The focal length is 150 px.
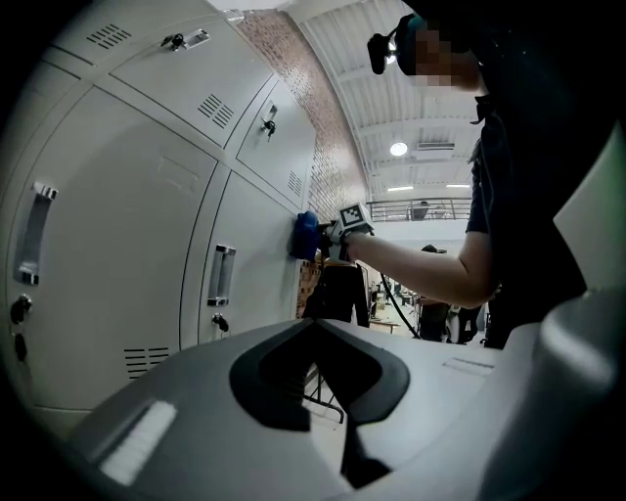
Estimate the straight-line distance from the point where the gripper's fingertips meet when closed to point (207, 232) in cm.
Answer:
22.5

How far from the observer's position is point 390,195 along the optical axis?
457.7 cm

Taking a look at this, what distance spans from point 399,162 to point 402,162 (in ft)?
0.307

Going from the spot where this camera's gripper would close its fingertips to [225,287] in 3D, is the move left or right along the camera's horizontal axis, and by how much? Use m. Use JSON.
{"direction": "left", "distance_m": 0.167}

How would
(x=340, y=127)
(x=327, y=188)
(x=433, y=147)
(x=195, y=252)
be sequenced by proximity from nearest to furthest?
(x=195, y=252)
(x=327, y=188)
(x=340, y=127)
(x=433, y=147)

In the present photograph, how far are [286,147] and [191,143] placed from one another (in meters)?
0.293

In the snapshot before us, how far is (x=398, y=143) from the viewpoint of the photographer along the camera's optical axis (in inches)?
131.70

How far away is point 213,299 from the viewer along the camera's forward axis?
0.218 m

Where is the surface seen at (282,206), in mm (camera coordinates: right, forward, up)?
(-85, 388, 114)

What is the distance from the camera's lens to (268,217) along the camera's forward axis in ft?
1.121

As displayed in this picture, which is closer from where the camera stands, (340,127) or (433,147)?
(340,127)

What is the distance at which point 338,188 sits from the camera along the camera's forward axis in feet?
7.235

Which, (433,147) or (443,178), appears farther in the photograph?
(443,178)

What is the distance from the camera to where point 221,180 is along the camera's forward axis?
9.04 inches

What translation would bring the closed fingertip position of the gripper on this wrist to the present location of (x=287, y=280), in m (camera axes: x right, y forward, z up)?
(-0.082, 0.292, -0.034)

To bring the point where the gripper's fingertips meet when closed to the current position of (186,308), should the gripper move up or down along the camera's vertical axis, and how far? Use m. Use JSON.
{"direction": "down", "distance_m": 0.038}

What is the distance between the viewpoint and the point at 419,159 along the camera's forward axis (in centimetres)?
356.1

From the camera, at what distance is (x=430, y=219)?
3551mm

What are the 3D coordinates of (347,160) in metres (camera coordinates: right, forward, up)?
(0.711, 2.766, 1.832)

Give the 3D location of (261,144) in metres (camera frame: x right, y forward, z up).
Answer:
(-0.129, 0.310, 0.260)

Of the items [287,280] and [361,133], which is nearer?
[287,280]

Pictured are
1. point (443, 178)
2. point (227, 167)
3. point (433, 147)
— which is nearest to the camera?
point (227, 167)

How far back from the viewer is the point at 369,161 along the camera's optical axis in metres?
4.086

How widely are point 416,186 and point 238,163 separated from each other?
572.9 cm

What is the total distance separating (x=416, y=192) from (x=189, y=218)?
18.727ft

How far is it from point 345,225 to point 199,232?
313 millimetres

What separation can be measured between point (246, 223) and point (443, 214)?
5.295m
